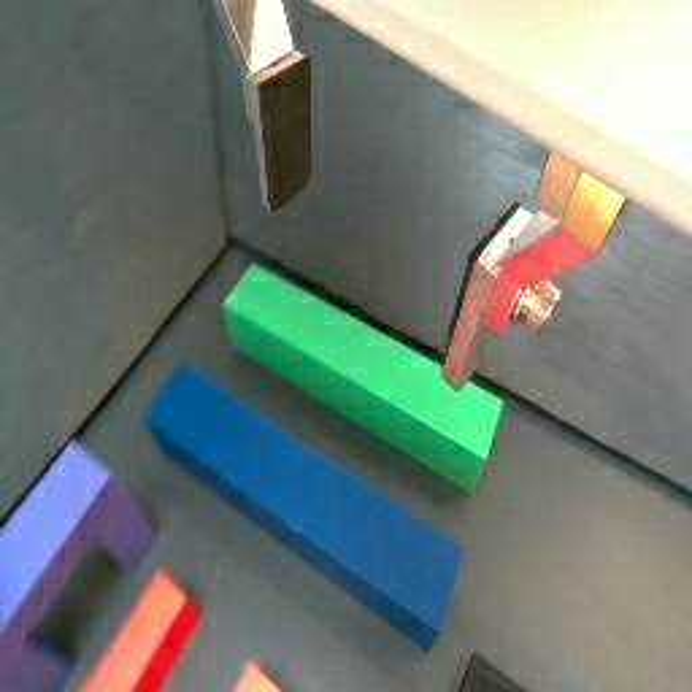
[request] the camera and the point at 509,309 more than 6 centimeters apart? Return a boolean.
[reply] True
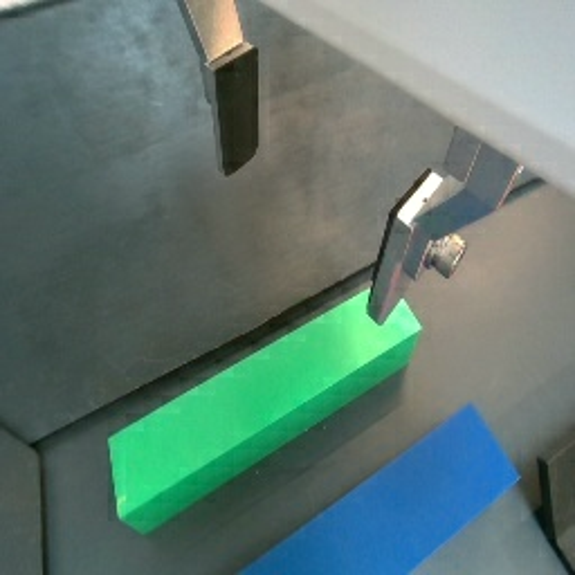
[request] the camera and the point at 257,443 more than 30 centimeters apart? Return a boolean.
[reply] False
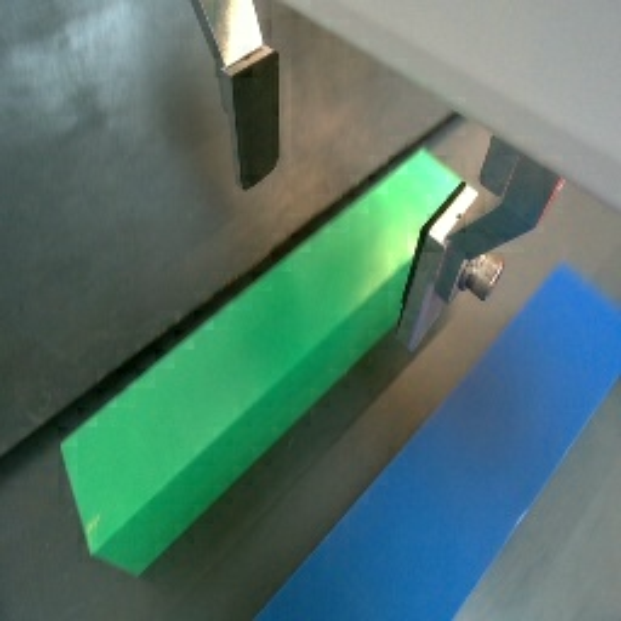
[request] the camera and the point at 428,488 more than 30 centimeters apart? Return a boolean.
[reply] False
